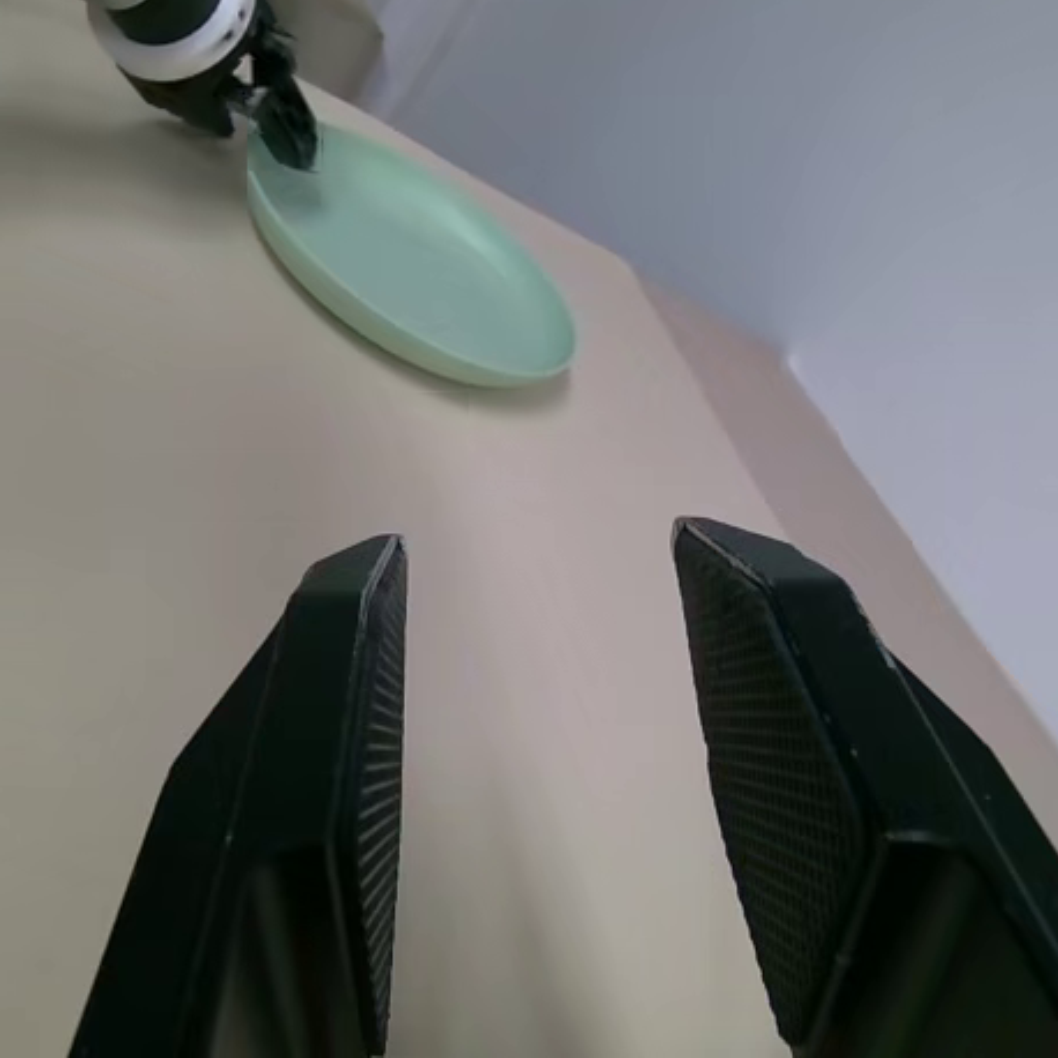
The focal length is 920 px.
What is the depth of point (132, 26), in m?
0.348
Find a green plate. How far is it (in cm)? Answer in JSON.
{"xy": [412, 239], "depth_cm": 52.2}
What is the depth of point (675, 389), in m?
0.623
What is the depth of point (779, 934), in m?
0.071
